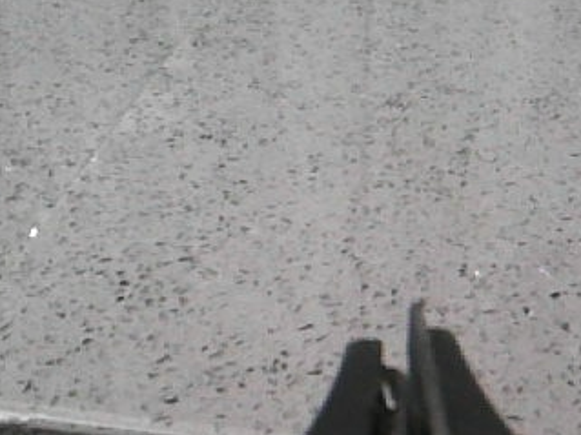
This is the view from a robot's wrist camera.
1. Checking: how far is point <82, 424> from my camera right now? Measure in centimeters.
Point <82, 424> sits about 19 cm away.
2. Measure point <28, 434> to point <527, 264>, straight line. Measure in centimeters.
I'd say 12 cm.
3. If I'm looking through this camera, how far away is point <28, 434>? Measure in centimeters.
19 cm, roughly.
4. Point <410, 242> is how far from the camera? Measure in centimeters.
Depth: 24 cm.
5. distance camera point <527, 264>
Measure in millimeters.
Depth: 228 mm.
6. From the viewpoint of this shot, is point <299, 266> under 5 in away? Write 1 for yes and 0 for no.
0
